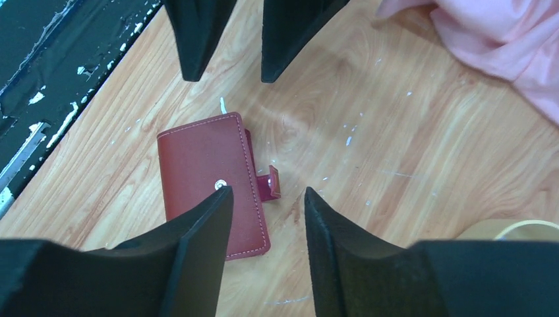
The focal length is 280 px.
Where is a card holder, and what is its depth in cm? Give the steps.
Location: (204, 148)
Endpoints: (163, 195), (278, 179)
Apparent size = sqrt((278 - 163)^2 + (195 - 179)^2) = 116 px
True size: about 8.8 cm
Depth = focal length * true size / apparent size = 280 * 8.8 / 116 = 21.2 cm
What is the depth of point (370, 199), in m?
0.235
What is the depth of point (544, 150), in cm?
24.3
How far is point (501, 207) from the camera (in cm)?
23.5
